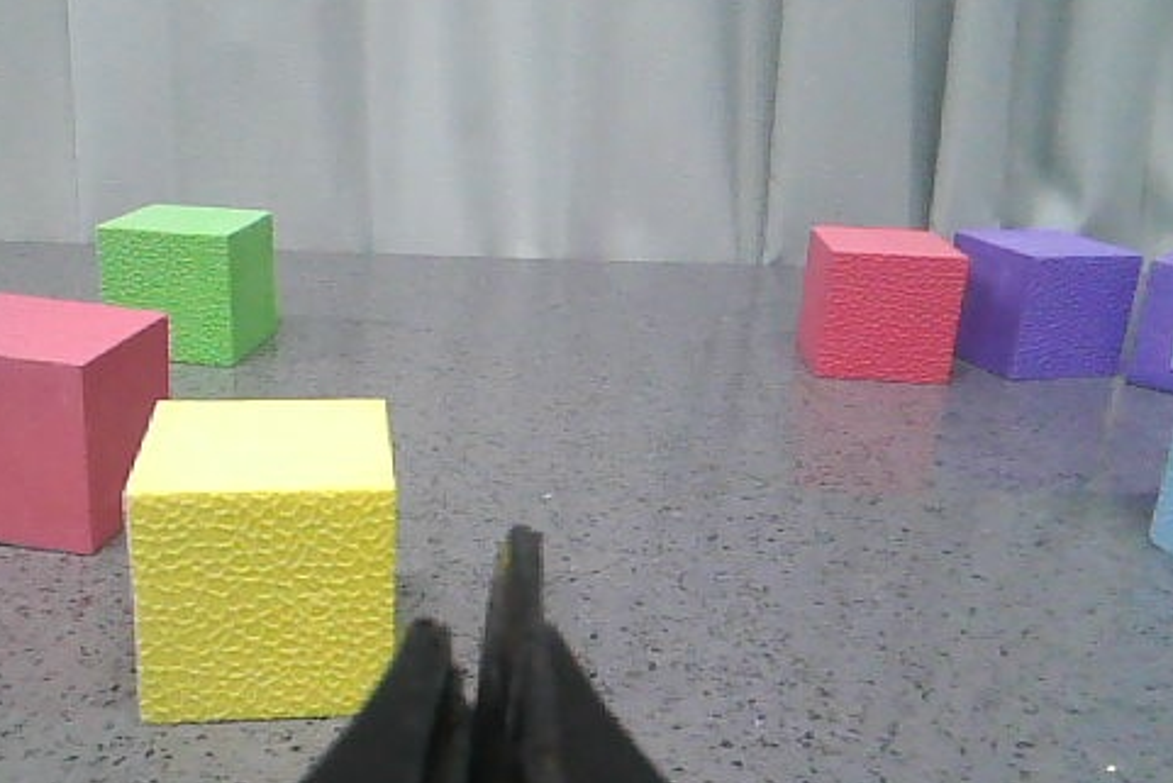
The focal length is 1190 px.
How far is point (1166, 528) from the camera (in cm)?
39.6
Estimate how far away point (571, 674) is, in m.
0.104
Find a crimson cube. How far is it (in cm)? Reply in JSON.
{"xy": [28, 420], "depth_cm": 35.0}
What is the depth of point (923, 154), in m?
0.783
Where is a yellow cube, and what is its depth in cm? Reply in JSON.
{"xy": [262, 554], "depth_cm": 27.1}
